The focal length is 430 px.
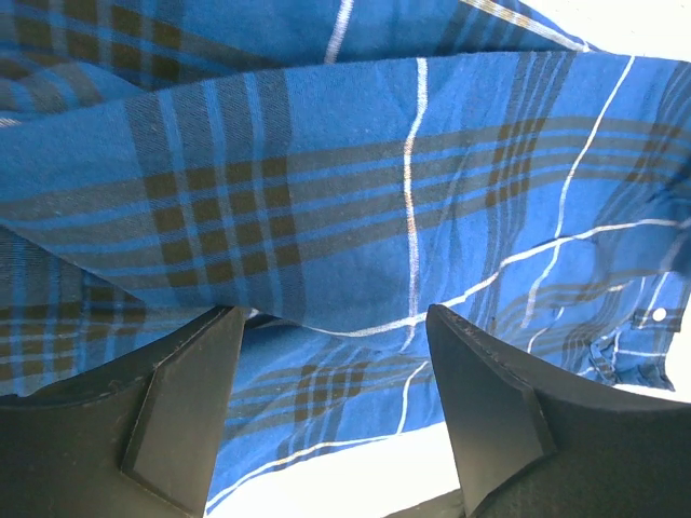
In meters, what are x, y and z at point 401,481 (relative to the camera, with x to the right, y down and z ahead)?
(0.057, 0.193, 0.372)

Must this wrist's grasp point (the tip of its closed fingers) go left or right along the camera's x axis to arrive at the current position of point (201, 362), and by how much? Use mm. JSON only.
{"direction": "left", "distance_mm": 33}

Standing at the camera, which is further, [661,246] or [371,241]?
[661,246]

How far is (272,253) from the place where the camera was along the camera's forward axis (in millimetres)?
141

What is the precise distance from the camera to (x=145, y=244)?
0.12 metres

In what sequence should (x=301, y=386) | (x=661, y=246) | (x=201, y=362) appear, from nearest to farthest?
(x=201, y=362) → (x=301, y=386) → (x=661, y=246)

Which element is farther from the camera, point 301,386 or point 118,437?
point 301,386

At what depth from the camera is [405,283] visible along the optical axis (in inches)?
6.68

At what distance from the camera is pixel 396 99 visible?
0.14 metres

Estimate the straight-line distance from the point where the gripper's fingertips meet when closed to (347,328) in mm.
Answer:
18

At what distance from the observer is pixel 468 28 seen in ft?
0.50

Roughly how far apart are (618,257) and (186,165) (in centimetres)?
29.9

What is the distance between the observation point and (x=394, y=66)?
13.2 cm

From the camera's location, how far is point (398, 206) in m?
0.16

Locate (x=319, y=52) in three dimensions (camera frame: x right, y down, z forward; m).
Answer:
(-0.006, -0.066, 0.132)

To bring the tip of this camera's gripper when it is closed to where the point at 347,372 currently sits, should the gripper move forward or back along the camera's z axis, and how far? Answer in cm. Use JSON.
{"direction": "forward", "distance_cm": 6.9}

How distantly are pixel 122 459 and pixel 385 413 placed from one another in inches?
8.18

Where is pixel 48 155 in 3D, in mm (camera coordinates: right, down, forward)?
(-70, -26, 101)

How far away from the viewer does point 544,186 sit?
8.29 inches

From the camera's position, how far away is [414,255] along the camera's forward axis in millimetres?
168

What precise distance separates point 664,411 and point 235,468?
197 millimetres

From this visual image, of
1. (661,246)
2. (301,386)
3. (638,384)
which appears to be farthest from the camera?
(638,384)

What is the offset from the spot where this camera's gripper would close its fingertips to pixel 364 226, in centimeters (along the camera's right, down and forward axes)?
(1.1, -3.1, 0.3)

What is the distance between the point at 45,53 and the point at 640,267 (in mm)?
379

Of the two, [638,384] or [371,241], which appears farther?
[638,384]

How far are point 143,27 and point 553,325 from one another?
309 millimetres

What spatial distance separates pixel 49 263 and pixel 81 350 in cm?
4.1
